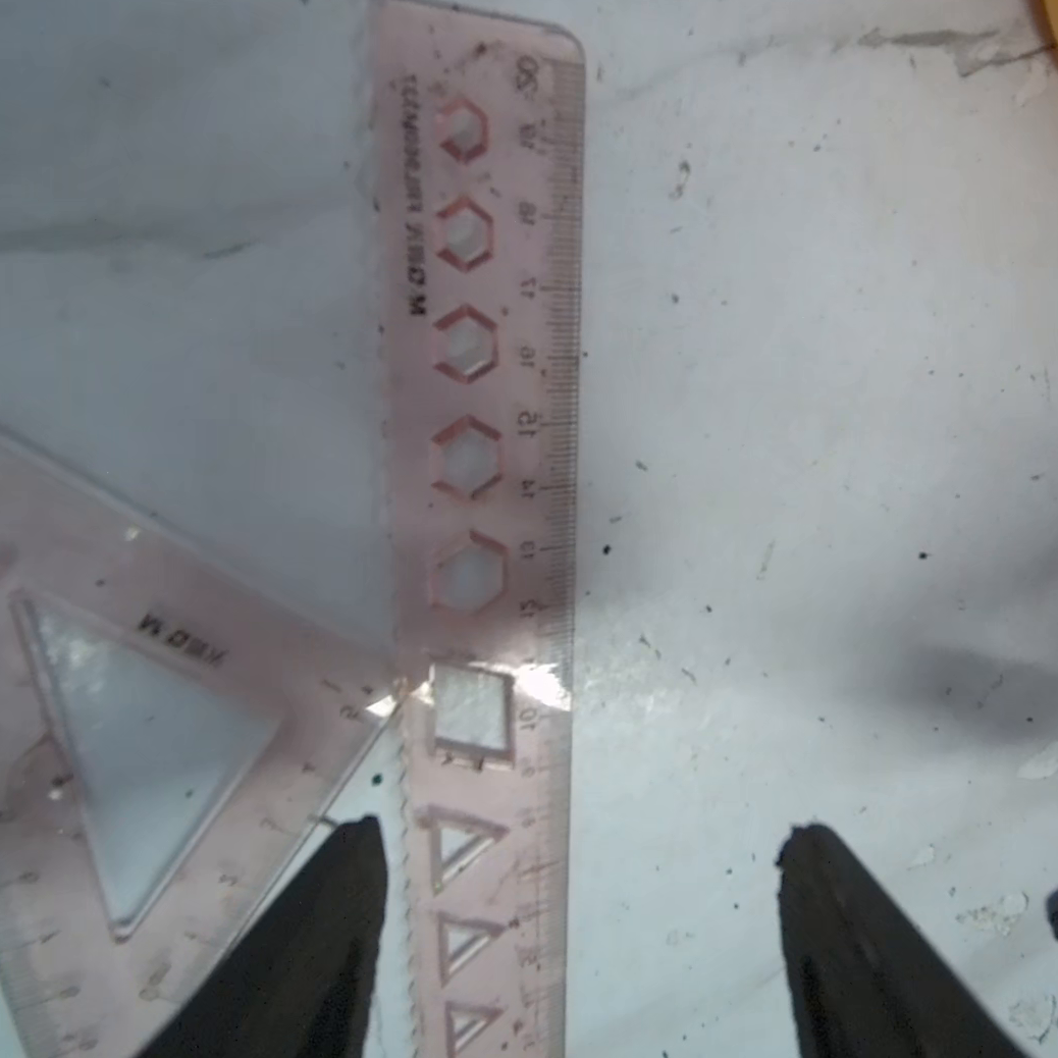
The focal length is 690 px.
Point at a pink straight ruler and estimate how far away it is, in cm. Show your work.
Position in the image: (493, 506)
Endpoints: (389, 542), (574, 546)
Span in pixels = √((574 − 389)² + (546 − 542)²) = 185 px
Actual span ≈ 3.1 cm
Depth = focal length × actual span / span in pixels = 690 × 3.1 / 185 = 11.6 cm
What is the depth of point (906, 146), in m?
0.13
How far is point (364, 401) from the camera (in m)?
0.10
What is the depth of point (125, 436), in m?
0.09
